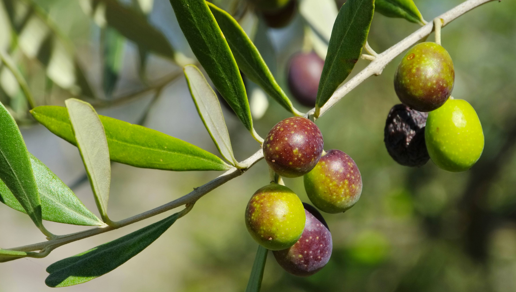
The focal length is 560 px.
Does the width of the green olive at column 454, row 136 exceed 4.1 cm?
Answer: no
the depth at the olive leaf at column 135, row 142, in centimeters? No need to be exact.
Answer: 14
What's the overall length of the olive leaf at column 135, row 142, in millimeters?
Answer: 52
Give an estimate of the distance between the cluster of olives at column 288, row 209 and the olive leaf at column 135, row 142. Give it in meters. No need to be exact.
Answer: 0.04
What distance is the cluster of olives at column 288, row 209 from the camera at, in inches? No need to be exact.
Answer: 5
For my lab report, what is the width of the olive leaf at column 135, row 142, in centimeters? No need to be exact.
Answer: 1
